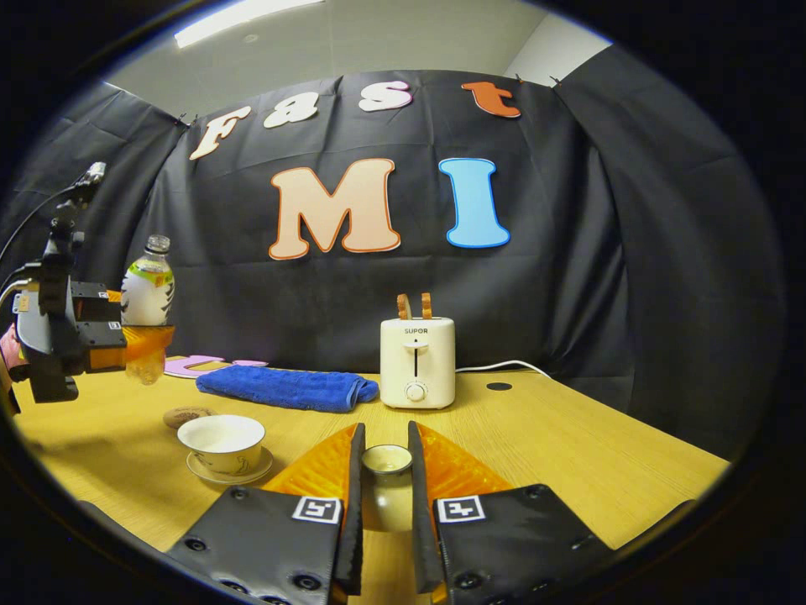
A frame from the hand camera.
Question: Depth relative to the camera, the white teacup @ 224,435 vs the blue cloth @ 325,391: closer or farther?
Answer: closer

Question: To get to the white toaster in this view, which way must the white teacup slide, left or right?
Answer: right

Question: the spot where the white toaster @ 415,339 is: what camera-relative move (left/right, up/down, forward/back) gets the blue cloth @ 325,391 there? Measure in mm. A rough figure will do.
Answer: right 161; up 120; back 39

